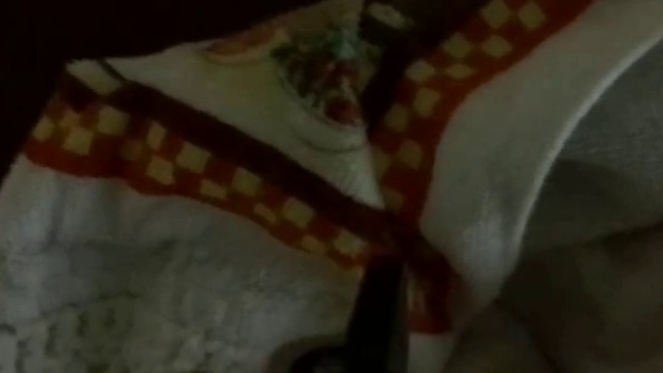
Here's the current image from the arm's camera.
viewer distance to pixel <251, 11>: 26.1 cm
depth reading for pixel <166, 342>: 21.8 cm
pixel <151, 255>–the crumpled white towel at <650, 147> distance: 13.5 cm
